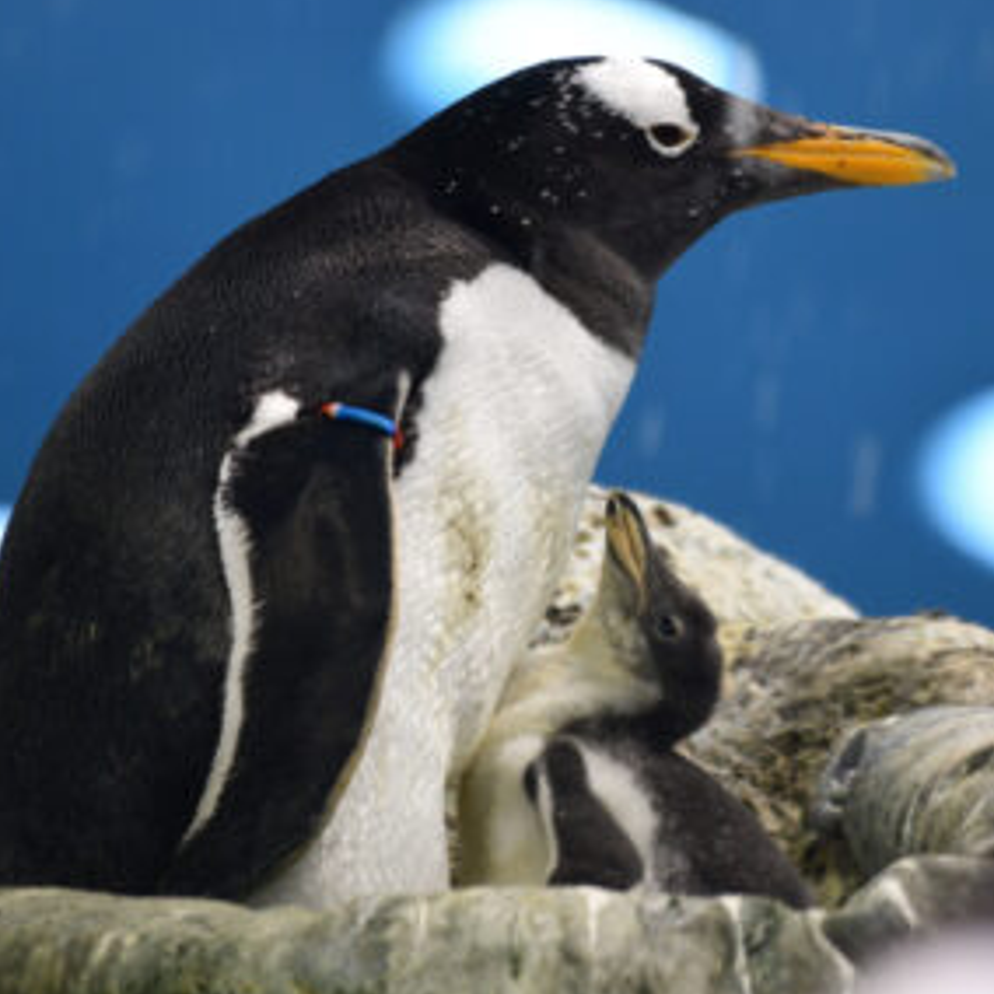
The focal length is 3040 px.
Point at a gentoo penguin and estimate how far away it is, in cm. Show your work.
Position in the image: (337, 498)
Edge pixels: (12, 876), (694, 78)
Size in pixels = √((694 - 12)² + (876 - 78)²) = 1050 px
Real size ≈ 49.7 cm
Depth = focal length × real size / size in pixels = 3040 × 49.7 / 1050 = 143.9 cm
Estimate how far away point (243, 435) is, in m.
1.414
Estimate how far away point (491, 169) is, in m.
1.596
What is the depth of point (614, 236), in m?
1.600
